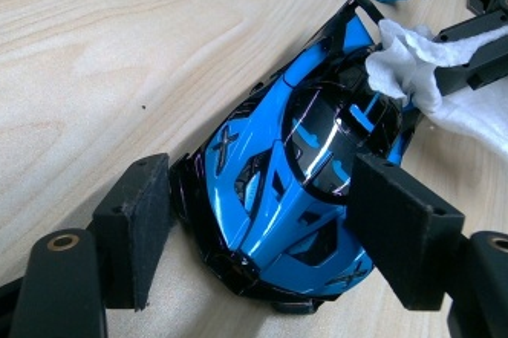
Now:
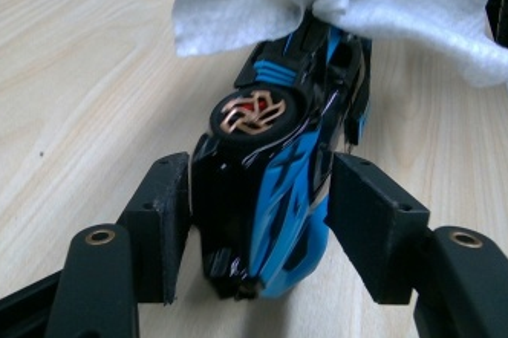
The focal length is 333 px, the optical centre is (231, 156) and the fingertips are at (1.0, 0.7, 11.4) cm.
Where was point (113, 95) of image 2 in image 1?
[218, 65]
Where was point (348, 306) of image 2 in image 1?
out of view
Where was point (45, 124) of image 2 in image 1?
[148, 73]
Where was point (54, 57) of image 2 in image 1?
[163, 0]
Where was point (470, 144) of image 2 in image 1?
out of view
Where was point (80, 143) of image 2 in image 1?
[183, 107]
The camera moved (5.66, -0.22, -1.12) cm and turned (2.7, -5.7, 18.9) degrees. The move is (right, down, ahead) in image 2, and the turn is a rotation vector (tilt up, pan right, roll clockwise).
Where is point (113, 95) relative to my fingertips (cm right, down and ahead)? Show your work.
Same point in image 1: (218, 65)
Lens distortion: small
Without the rotation = (218, 65) rotated by (-2.7, 5.7, -18.9) degrees = (225, 85)
Parallax in x = 225 − 113 = 112 px
Pixels from centre = 225 − 231 = -6 px
Depth = (focal length × move right − pixels from centre × move ahead) / parallax = (333 × 5.66 − (-6) × (-1.12)) / 112 = (1884.78 − 6.72) / 112 = 1878.06 / 112 = 16.8 cm
Right of the camera = (x − centre x) × depth / focal length = (113 − 231) × 16.8 / 333 = -6.0 cm
Down from the camera = (y − centre y) × depth / focal length = (95 − 156) × 16.8 / 333 = -3.1 cm
From the fingertips = (right, down, depth) − fingertips = (-6.0, -3.1, 16.8) − (1.0, 0.7, 11.4) = (-7.0, -3.8, 5.4) cm
Between the fingers? no
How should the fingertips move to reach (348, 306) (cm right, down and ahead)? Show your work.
Same point in image 1: out of view, so can't triangulate
Depth ≈ 12.0 cm
Right of the camera = (x − centre x) × depth / focal length = (348 − 231) × 12.0 / 333 = 4.2 cm
Down from the camera = (y − centre y) × depth / focal length = (306 − 156) × 12.0 / 333 = 5.4 cm
From the fingertips = (right, down, depth) − fingertips = (4.2, 5.4, 12.0) − (1.0, 0.7, 11.4) = (3.2, 4.7, 0.6) cm
Between the fingers? no
